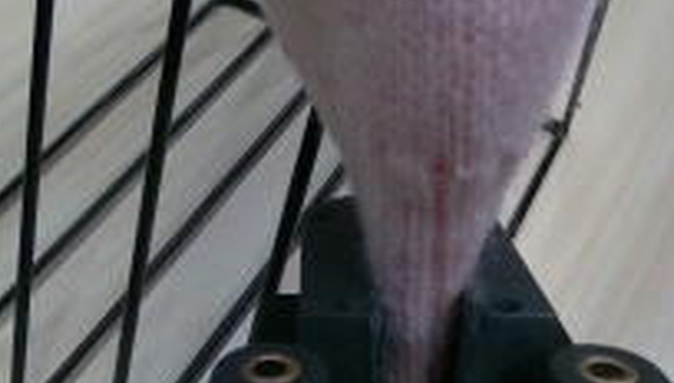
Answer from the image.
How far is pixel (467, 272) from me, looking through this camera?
81 mm
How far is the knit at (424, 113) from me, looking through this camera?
66 mm
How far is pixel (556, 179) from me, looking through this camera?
263 mm
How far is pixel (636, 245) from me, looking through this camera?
246 mm
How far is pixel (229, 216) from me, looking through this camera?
247 mm
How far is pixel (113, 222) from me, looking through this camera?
242 mm
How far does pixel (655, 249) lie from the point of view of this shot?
246 mm
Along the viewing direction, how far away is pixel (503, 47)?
63 mm
